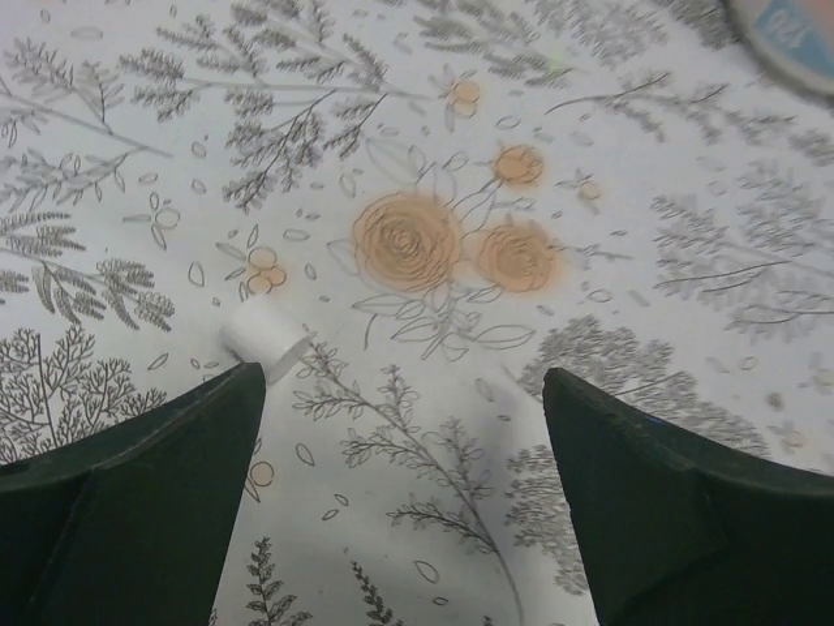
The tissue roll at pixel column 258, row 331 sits 4.9 cm from the gripper's fingertips.
